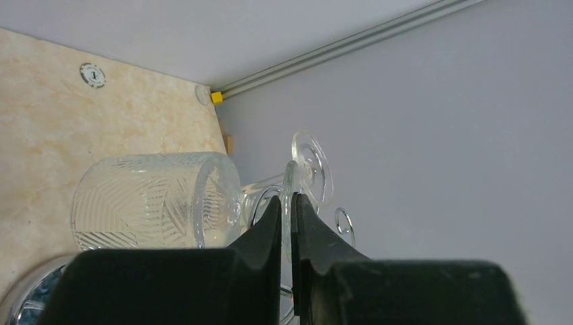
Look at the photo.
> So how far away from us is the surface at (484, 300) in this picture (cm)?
3.0 cm
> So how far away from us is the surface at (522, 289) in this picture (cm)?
64.1 cm
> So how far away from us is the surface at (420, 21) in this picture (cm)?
65.4 cm
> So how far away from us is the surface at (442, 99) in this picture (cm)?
66.4 cm
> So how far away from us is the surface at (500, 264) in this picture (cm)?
64.9 cm
